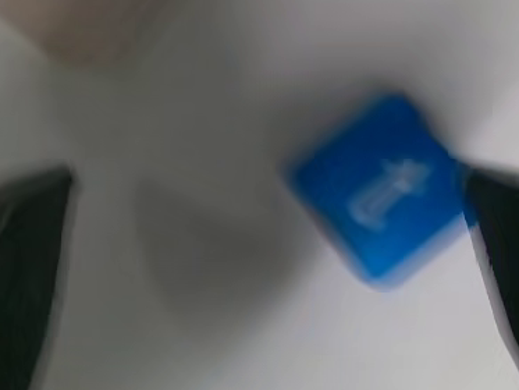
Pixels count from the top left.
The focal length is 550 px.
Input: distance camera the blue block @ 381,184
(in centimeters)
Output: Roughly 11.3 cm from the viewpoint.
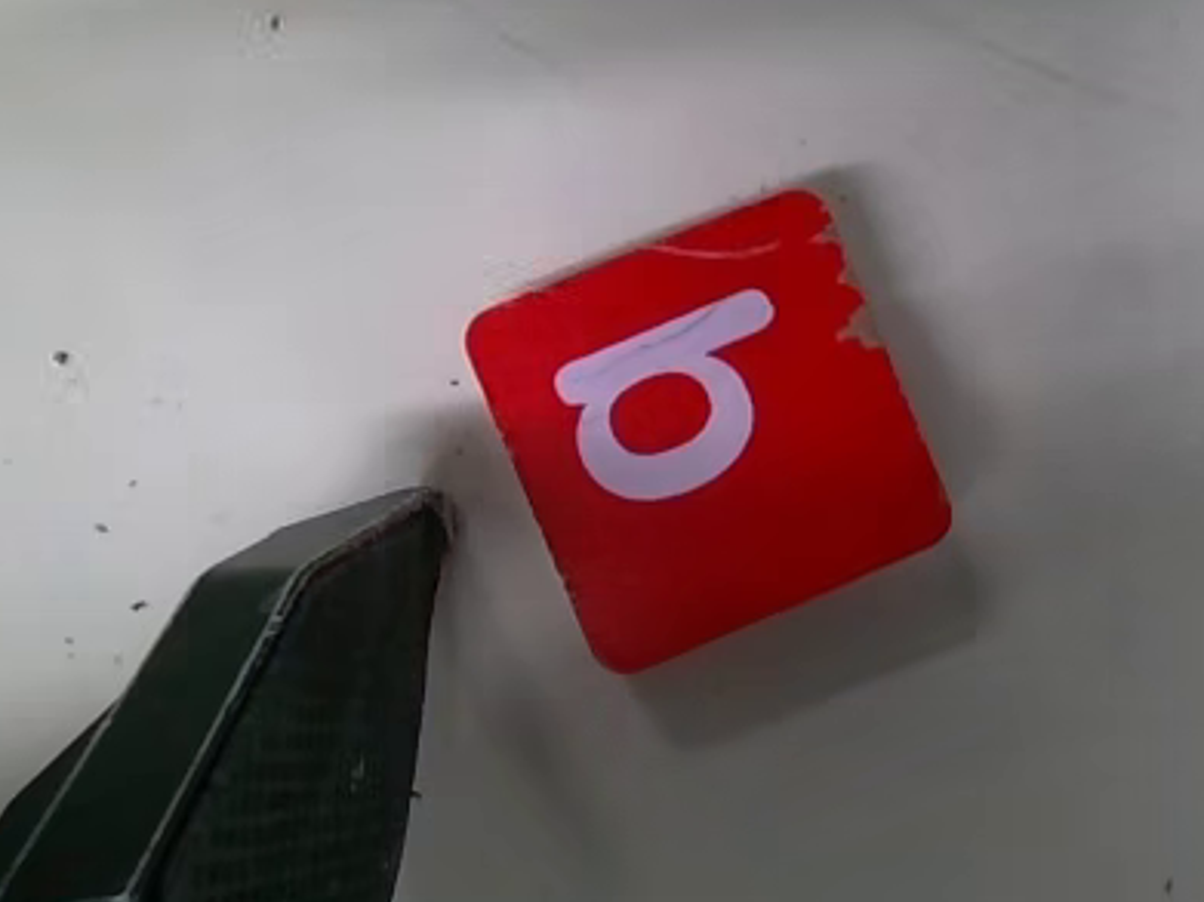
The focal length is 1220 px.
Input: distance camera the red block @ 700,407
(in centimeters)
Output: Roughly 9.8 cm from the viewpoint.
